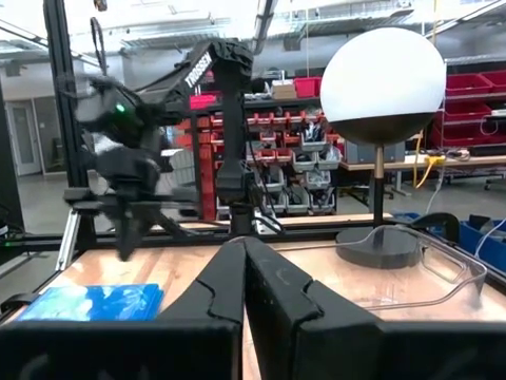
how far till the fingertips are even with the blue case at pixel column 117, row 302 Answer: roughly 29.9 cm
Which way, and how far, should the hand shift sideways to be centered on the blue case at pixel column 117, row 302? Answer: left by 14.2 cm
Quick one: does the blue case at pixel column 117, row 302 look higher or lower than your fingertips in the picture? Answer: lower
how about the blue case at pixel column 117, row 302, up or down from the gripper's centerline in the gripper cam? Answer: down
